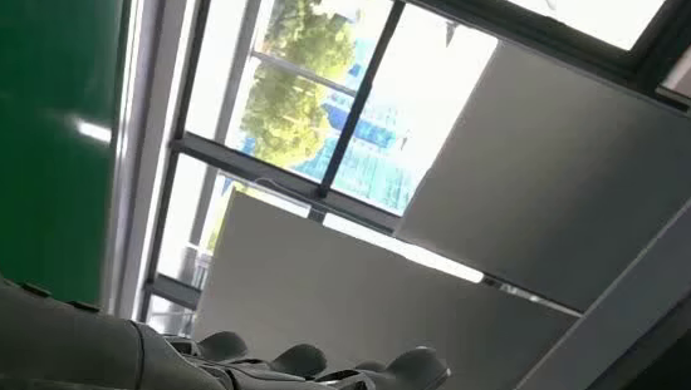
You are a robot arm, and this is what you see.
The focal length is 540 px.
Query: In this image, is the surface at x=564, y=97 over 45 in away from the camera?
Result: Yes.
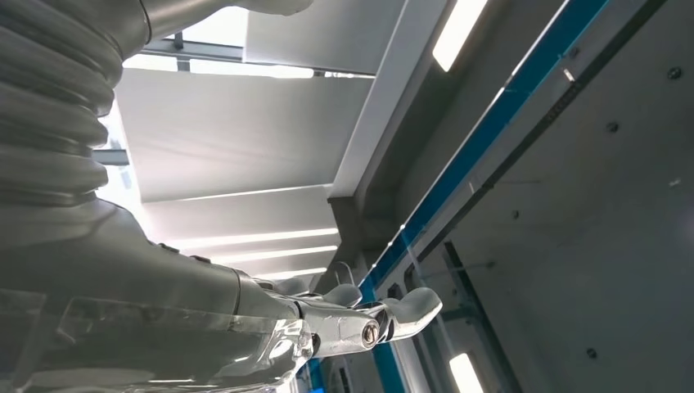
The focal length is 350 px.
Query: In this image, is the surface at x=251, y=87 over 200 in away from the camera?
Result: No.
